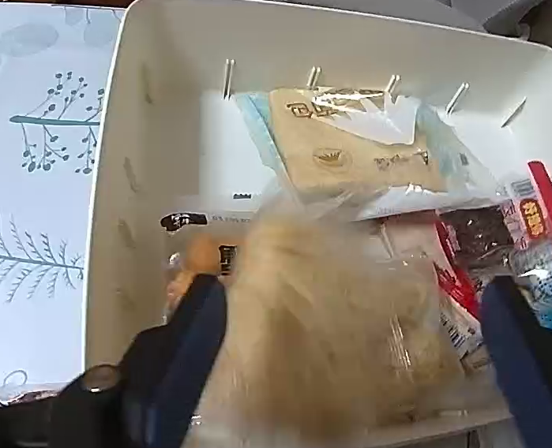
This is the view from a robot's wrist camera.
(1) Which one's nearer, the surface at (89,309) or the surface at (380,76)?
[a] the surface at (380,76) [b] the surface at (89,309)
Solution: [b]
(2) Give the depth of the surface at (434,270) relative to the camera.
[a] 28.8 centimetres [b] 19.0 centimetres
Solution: [a]
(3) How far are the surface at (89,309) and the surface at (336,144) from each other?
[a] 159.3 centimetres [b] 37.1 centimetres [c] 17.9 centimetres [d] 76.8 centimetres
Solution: [c]
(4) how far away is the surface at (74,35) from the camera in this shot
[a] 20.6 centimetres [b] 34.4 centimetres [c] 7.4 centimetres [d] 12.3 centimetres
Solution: [b]
